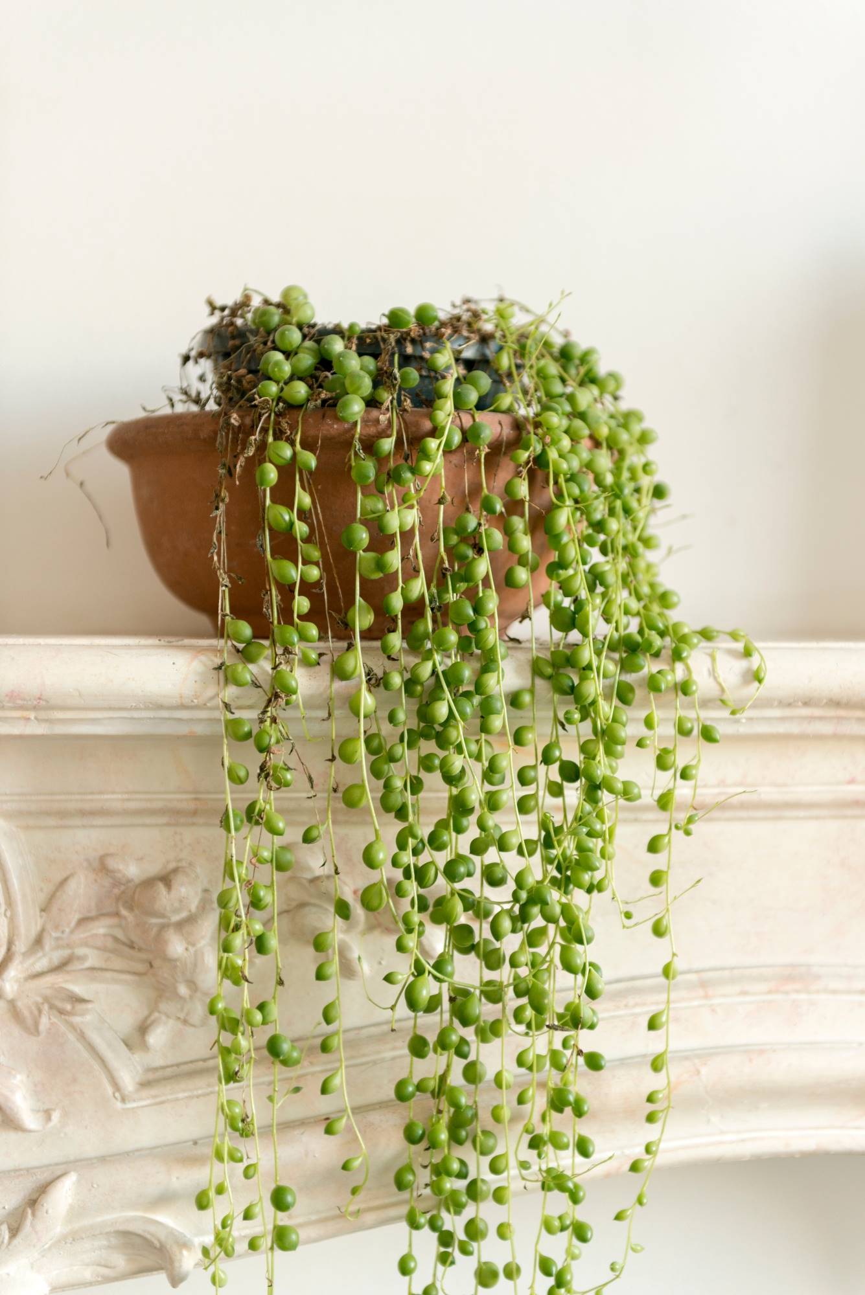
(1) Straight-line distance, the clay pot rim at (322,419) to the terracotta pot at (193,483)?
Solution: 0.087 m
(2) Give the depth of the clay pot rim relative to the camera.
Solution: 0.636 m
